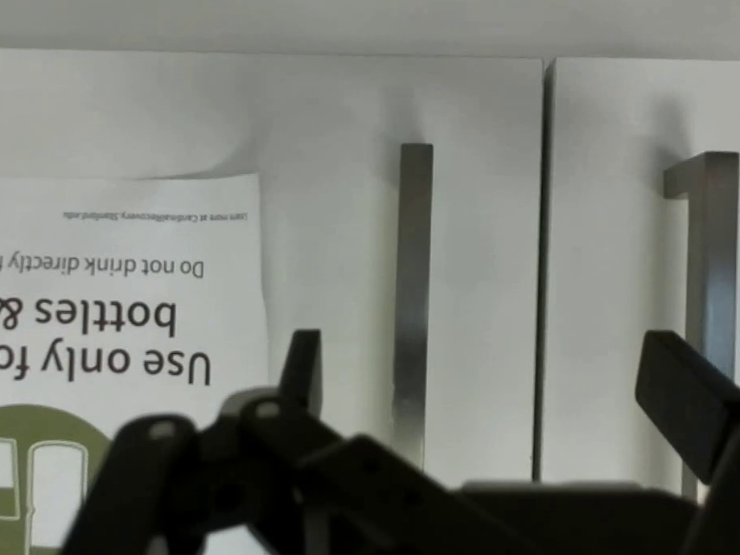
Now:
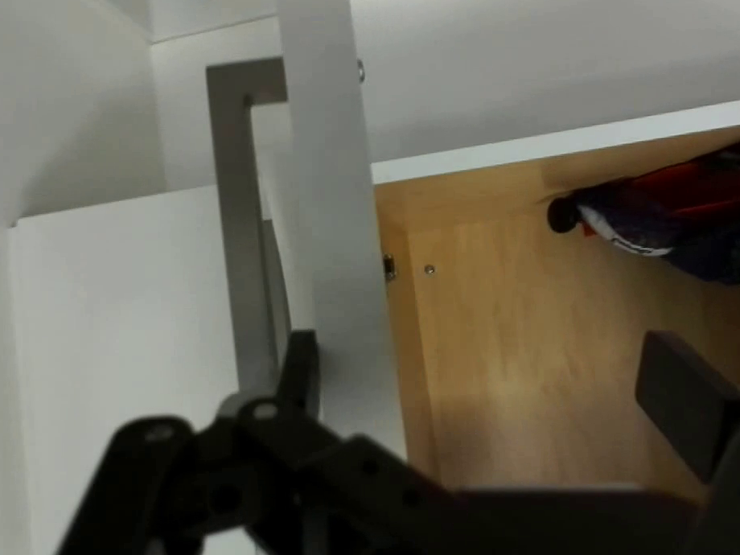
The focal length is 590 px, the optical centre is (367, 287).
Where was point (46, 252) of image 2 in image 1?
out of view
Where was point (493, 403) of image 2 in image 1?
hidden
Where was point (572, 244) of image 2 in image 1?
hidden
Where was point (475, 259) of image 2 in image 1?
hidden
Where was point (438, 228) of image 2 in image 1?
hidden
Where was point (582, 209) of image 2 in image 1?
hidden
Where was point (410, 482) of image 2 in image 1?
on the gripper
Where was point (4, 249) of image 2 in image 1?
out of view
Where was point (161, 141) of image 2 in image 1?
out of view
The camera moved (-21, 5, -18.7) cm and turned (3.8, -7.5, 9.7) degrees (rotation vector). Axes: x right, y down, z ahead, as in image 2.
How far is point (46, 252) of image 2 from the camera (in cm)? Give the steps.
Match in image 1: out of view, so can't triangulate
Depth ≈ 54.6 cm
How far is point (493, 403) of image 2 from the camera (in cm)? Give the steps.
Match in image 1: hidden, so can't triangulate
Depth ≈ 73.2 cm
